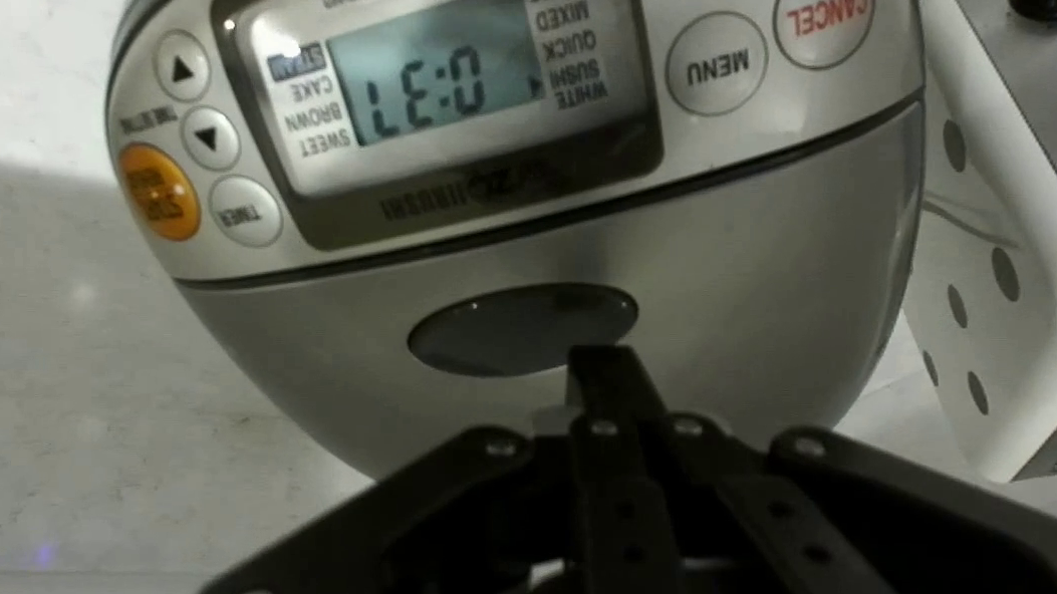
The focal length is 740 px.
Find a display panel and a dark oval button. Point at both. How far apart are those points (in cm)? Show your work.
Display panel: pixel (441, 67), depth ~ 15.6 cm
Dark oval button: pixel (523, 328), depth ~ 18.9 cm
Gap in the image plane ~ 5.9 cm
Depth gap = 18.9 - 15.6 = 3.3 cm
Total distance = sqrt(gap in the image plane**2 + depth gap**2) = sqrt(5.9**2 + 3.3**2) = 6.8 cm
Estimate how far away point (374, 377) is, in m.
0.206
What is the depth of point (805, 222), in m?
0.176
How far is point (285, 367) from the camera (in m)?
0.213
